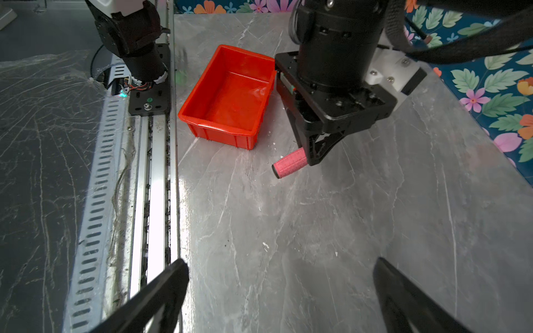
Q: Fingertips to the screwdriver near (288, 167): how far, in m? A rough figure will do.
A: 0.13 meters.
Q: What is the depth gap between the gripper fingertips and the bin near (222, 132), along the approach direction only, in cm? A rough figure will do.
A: 26 centimeters.
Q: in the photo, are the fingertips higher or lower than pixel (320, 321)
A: Higher.
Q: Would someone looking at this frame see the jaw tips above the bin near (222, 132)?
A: No.
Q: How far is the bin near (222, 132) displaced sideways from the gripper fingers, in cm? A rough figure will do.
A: 9 centimeters left.
